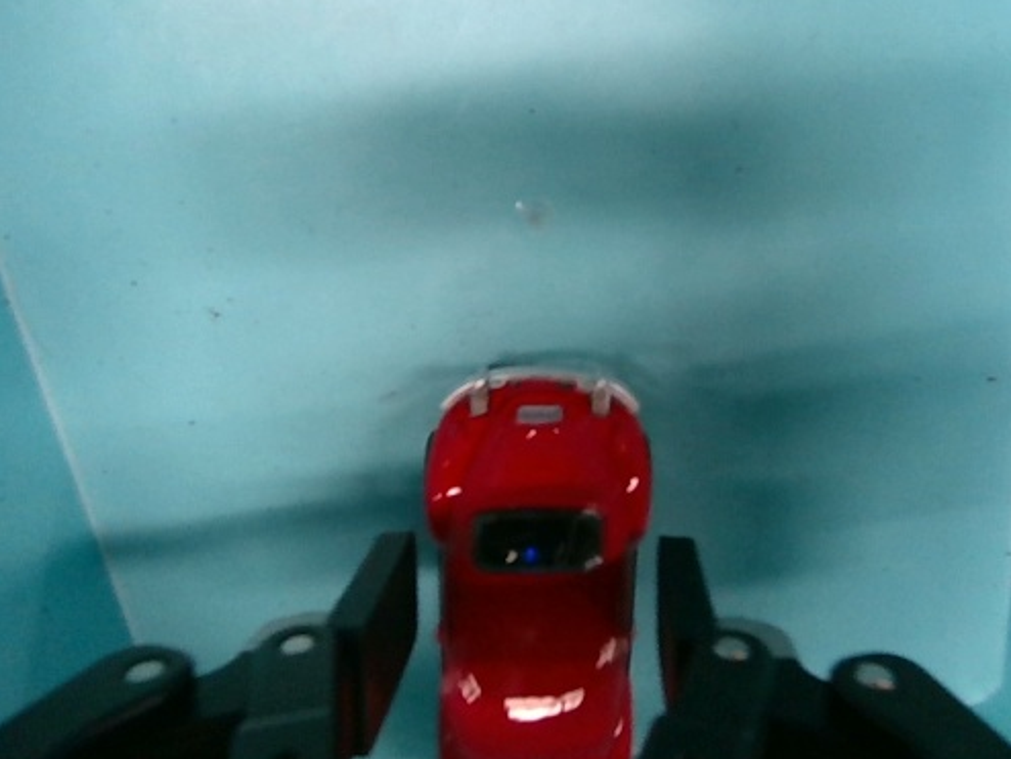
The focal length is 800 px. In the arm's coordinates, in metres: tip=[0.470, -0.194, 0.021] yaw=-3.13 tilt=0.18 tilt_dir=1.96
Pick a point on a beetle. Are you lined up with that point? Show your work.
Beetle: pixel (535, 586)
Going straight down, the gripper lands at: (540, 581)
Error right in the image: about -0.001 m
Error up in the image: about 0.012 m
Image right, in the arm's axes = (cos(yaw), sin(yaw)) = (cos(-3.13), sin(-3.13)) = (-1.000, -0.012)
Image up, in the arm's axes = (-sin(yaw), cos(yaw)) = (0.012, -1.000)
Move = error right * image right + error up * image up = -0.001 * (-1.000, -0.012) + 0.012 * (0.012, -1.000) = (0.001, -0.012) m
Goal = tip + move = (0.470, -0.194) + (0.001, -0.012) = (0.471, -0.206) m
Distance to move = sqrt(0.001^2 + (-0.012)^2) = 0.012 m
Lined up (within 0.02 m)? 0.012 < 0.02, so yes
